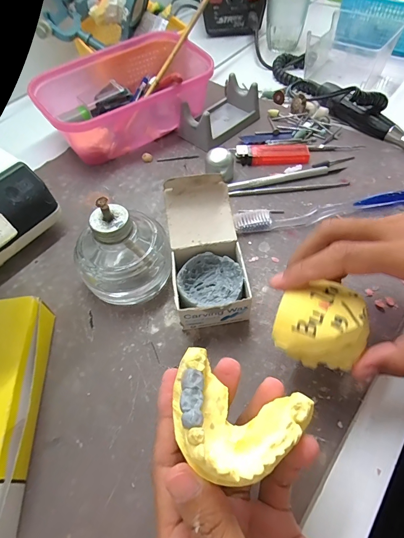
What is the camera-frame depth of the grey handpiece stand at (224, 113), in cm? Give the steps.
Edges: (178, 135), (257, 87)
Physical span parallel to the image plane ≈ 11.2 cm
Span in the image = sqrt((257 - 178)^2 + (135 - 87)^2) = 92 px
Focal length ≈ 320 px
Depth = focal length * physical span / span in the image = 320 * 11.2 / 92 = 39.0 cm
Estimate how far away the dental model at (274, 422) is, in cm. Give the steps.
Edges: (178, 366), (308, 425)
Physical span parallel to the image plane ≈ 6.5 cm
Span in the image = sqrt((308 - 178)^2 + (425 - 366)^2) = 143 px
Depth = focal length * physical span / span in the image = 320 * 6.5 / 143 = 14.5 cm
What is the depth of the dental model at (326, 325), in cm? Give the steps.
Edges: (272, 325), (369, 325)
Physical span parallel to the image plane ≈ 5.9 cm
Span in the image = 369 - 272 = 97 px
Depth = focal length * physical span / span in the image = 320 * 5.9 / 97 = 19.5 cm
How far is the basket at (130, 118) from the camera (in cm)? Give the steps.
Edges: (53, 126), (212, 59)
Physical span parallel to the image plane ≈ 20.9 cm
Span in the image = sqrt((212 - 53)^2 + (126 - 59)^2) = 173 px
Depth = focal length * physical span / span in the image = 320 * 20.9 / 173 = 38.7 cm
